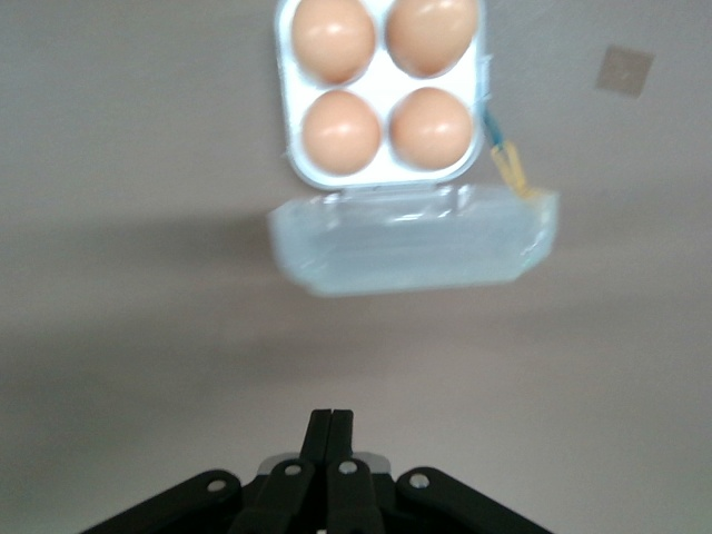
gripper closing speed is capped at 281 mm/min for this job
<question>Report the depth value at the lid at column 412, row 238. Tell me briefly.</question>
<answer>Approximately 27.2 centimetres.</answer>
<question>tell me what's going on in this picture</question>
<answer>an open clear plastic carton with brown eggs in it sits on a plain greyish surface, with something blue and yellow beside it. a small brownish square is off to the right, and a black gripper points in from the bottom.</answer>
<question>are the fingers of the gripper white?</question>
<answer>black</answer>
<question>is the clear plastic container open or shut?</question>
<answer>it's open, with its lid folded back.</answer>
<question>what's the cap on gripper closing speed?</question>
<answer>281 mm/min</answer>
